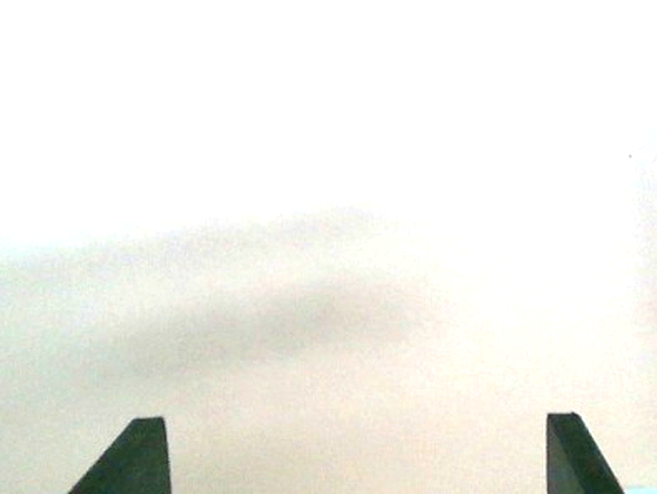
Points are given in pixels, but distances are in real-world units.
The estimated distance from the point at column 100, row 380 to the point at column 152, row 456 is twenty-one inches.
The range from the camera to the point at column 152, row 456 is six inches.
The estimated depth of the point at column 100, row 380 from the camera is twenty-six inches.
